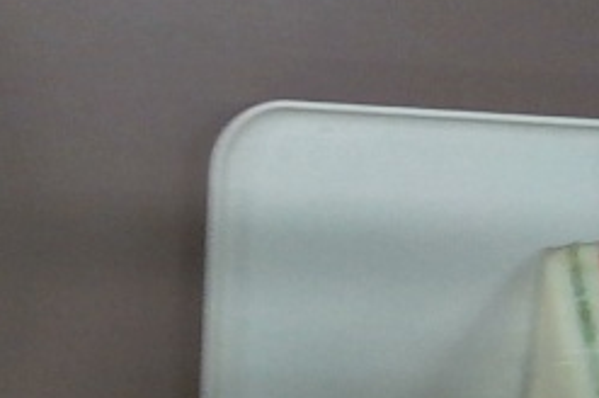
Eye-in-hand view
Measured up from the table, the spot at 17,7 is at 0.0 cm.
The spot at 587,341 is 4.3 cm above the table.
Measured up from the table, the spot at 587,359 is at 4.9 cm.
